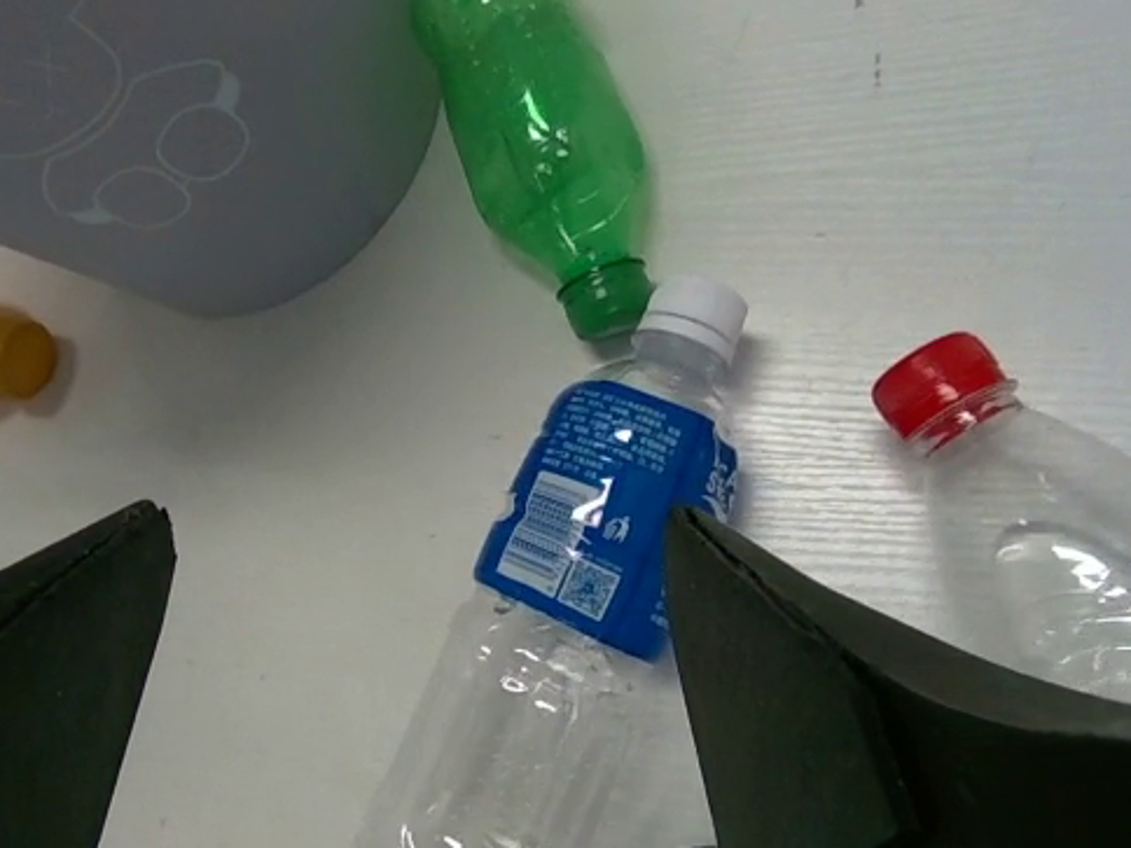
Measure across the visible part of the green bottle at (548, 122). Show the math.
Physical size ≈ 6.1 cm
Endpoints: (461, 161), (618, 93)
Apparent size = √((618 - 461)² + (161 - 93)²) = 171 px
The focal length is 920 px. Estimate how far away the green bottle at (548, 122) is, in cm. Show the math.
Distance from the camera = focal length × physical size / apparent size = 920 × 6.1 / 171 = 32.8 cm
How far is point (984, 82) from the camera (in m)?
0.30
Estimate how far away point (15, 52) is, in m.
0.23
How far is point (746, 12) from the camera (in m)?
0.34
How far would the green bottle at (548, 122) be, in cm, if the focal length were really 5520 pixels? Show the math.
Distance from the camera = focal length × physical size / apparent size = 5520 × 6.1 / 171 = 196.9 cm
